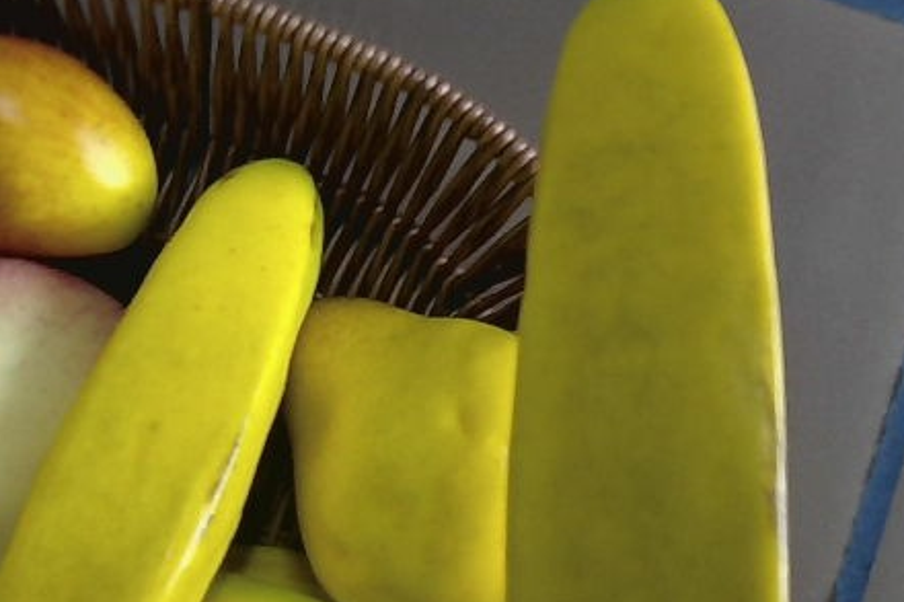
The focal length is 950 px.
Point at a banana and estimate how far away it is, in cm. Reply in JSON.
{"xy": [646, 535], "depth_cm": 9.7}
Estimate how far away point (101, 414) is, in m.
0.19
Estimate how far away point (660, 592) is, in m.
0.10
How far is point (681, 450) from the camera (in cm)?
10.0
